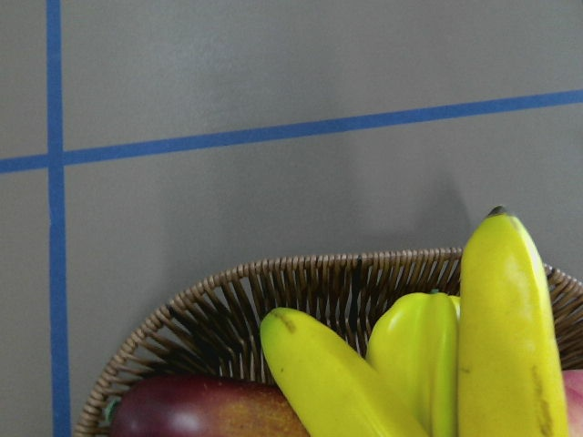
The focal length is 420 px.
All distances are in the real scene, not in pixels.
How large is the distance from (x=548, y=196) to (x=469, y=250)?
0.13 metres

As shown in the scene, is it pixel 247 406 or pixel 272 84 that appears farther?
pixel 272 84

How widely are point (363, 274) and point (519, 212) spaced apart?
13.1 cm

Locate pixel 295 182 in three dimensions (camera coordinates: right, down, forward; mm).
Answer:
(2, -23, 281)

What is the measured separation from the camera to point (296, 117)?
0.957 feet

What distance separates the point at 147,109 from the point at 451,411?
0.25m

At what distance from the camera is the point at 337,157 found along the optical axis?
0.939 ft

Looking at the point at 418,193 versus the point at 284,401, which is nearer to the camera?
the point at 284,401

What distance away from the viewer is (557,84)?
0.31 meters

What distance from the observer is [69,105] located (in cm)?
28.6

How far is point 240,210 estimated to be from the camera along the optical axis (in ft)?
0.90

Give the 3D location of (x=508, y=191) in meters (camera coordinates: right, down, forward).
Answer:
(0.148, -0.017, 0.286)

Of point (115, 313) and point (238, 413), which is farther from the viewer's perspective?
point (115, 313)

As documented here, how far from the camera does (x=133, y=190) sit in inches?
10.79

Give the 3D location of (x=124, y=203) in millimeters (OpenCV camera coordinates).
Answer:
(-108, -9, 272)

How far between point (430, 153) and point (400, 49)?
82mm

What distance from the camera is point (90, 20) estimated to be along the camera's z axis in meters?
0.30

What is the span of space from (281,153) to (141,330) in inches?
5.59

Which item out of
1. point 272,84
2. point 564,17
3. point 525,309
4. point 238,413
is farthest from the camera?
point 564,17

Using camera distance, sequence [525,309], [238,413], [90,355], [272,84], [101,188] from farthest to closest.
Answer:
1. [272,84]
2. [101,188]
3. [90,355]
4. [238,413]
5. [525,309]

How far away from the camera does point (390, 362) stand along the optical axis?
0.668 feet

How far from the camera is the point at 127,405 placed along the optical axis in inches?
7.66

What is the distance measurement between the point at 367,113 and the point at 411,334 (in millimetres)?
158
